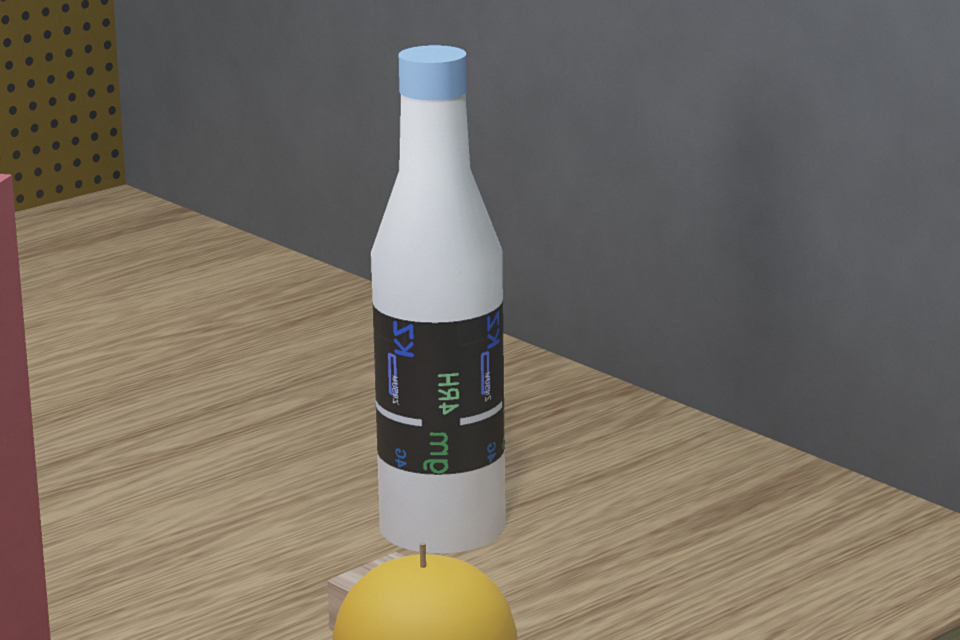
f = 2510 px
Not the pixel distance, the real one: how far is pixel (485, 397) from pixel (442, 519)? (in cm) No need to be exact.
6
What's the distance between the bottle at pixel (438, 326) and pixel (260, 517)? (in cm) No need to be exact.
15
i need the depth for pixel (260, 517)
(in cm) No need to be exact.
121
